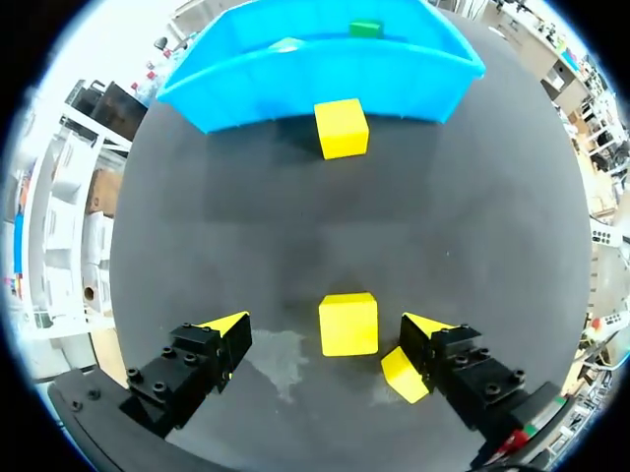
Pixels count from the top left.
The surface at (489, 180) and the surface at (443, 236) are 73 mm apart.
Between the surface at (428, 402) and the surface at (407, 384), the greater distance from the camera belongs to the surface at (428, 402).
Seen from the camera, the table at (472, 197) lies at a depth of 129 mm.
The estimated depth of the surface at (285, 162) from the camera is 147 mm.
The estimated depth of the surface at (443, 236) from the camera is 129 mm.
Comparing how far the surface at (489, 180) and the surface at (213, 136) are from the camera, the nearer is the surface at (489, 180).
